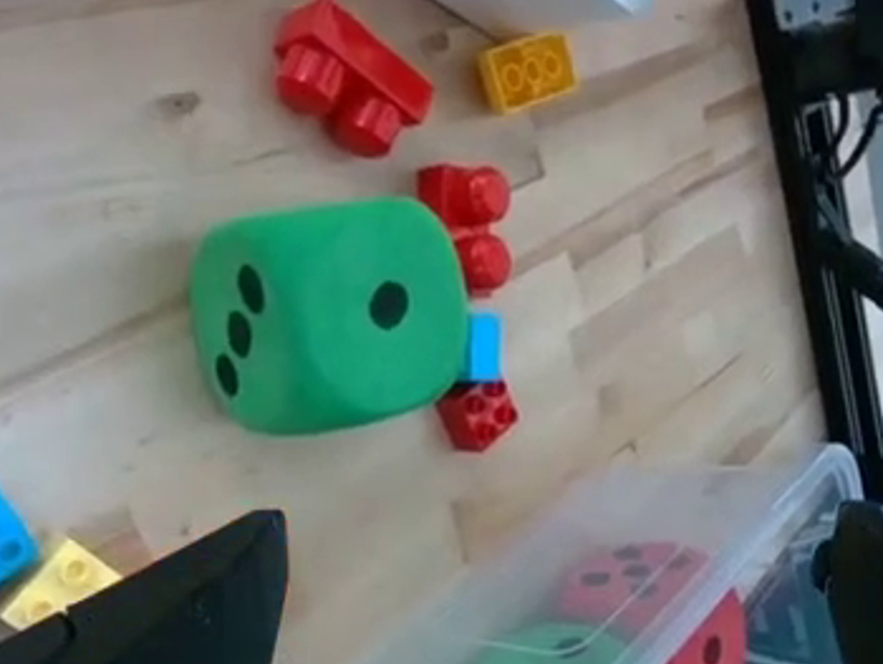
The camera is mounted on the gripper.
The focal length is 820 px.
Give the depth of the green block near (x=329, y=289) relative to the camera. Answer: Somewhere near 10.8 inches.
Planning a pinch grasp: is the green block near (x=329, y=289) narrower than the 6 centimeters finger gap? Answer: No.
